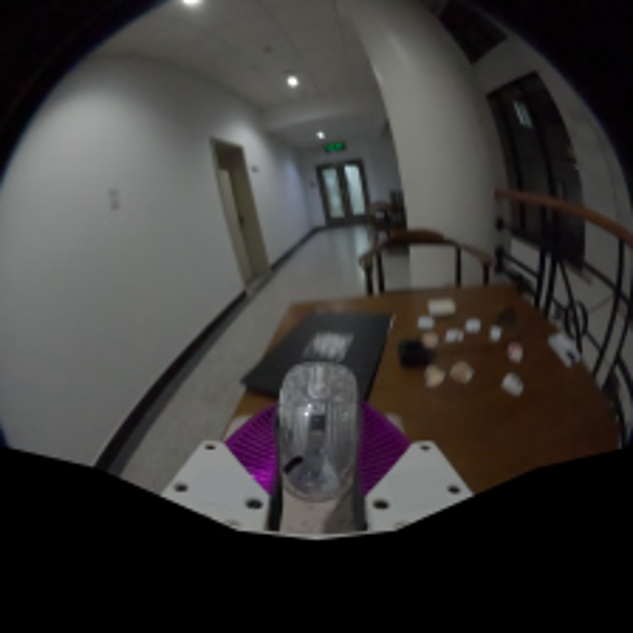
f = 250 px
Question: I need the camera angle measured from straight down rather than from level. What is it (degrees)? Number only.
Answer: 63

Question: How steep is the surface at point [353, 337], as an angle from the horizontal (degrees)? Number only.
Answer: 3

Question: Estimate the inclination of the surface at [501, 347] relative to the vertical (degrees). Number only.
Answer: 90

